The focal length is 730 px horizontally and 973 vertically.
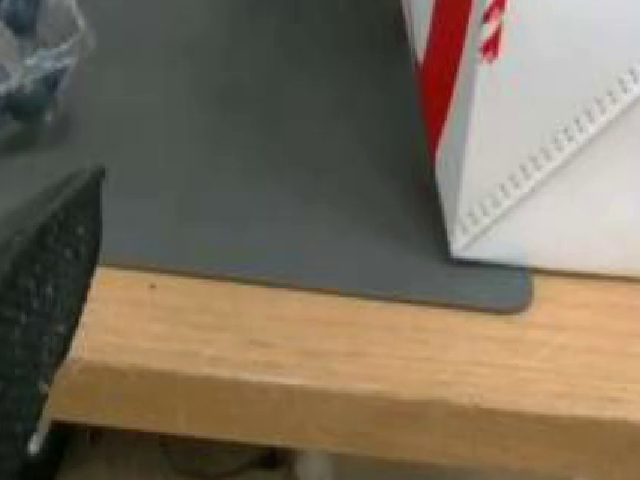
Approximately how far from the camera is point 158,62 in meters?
0.443

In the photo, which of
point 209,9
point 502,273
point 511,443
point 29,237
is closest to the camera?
point 29,237

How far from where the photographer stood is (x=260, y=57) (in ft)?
1.503

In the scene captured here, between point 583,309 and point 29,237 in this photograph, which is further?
point 583,309

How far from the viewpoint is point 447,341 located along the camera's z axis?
271 millimetres

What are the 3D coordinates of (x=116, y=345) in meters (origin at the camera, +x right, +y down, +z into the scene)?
(-0.073, 0.028, 0.262)

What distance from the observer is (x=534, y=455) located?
25.1 cm

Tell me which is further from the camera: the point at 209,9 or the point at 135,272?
the point at 209,9

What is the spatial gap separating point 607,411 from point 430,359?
2.41 inches

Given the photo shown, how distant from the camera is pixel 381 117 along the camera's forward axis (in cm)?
40.3

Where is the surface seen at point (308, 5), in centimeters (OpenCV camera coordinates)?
(-1.0, -13.3, 53.8)

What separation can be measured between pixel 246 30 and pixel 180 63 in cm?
6.7

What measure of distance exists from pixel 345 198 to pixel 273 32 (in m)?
0.183

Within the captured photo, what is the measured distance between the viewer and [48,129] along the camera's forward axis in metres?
0.369

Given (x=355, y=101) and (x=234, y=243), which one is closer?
(x=234, y=243)

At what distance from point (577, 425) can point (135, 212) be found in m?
0.192

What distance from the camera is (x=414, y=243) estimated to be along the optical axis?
314mm

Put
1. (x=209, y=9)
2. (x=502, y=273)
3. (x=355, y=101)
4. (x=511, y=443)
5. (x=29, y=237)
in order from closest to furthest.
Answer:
(x=29, y=237) < (x=511, y=443) < (x=502, y=273) < (x=355, y=101) < (x=209, y=9)

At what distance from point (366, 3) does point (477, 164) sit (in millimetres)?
296

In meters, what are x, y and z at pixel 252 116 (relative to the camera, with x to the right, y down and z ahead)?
(-0.038, -0.051, 0.396)

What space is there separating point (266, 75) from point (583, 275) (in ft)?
0.709

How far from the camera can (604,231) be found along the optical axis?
11.52 inches

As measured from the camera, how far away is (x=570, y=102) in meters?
0.272
